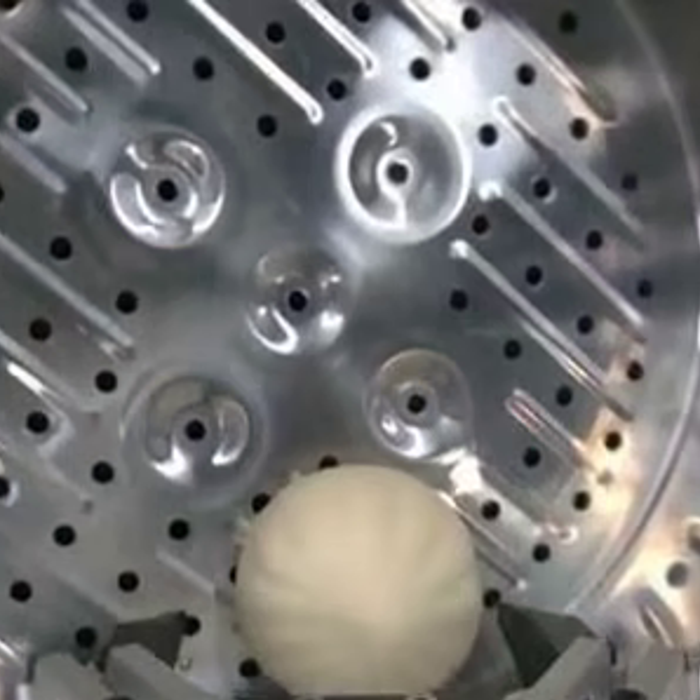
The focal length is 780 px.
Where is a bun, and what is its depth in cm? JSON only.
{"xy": [353, 576], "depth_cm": 21.1}
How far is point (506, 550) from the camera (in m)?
0.26
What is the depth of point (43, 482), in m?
0.24
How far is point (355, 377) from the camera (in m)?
0.24
